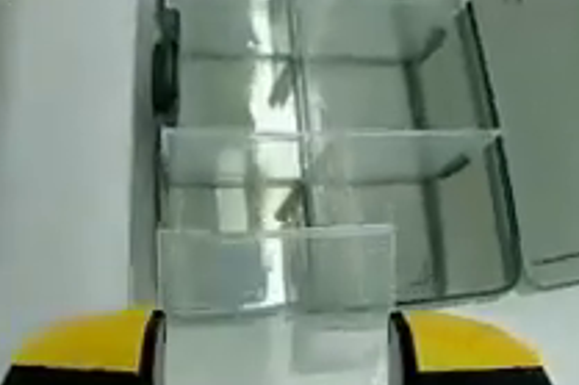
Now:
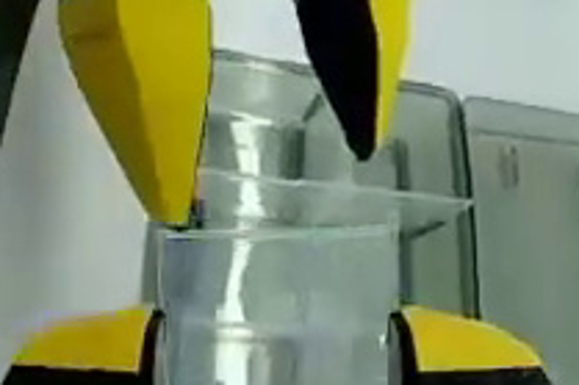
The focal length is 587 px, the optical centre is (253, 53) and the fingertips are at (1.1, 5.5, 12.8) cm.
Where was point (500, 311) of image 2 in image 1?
[523, 135]
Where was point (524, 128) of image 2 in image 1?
out of view
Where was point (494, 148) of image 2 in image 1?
out of view
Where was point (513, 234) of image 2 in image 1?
[524, 48]
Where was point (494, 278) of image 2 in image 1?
[510, 94]
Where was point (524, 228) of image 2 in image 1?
[535, 44]
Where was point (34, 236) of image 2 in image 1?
[14, 134]
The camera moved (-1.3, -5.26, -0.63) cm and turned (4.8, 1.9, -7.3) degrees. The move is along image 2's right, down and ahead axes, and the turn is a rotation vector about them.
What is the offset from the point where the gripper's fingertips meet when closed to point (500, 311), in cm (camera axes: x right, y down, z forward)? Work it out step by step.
Same point in image 1: (523, 135)
Lens distortion: too large to triangulate
Estimated depth ≈ 23.9 cm
Right of the camera ≈ 11.6 cm
Down from the camera ≈ 12.1 cm
From the fingertips = (right, down, depth) - fingertips = (11.6, 12.1, 23.9) - (1.1, 5.5, 12.8) = (10.5, 6.6, 11.1) cm
Would closing now pinch that exact spot? no
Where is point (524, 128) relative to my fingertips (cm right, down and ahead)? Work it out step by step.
Same point in image 1: out of view, so can't triangulate
Estimated depth ≈ 26.8 cm
Right of the camera ≈ 13.5 cm
Down from the camera ≈ 3.7 cm
From the fingertips = (right, down, depth) - fingertips = (13.5, 3.7, 26.8) - (1.1, 5.5, 12.8) = (12.4, -1.8, 14.0) cm
Would closing now pinch that exact spot? no
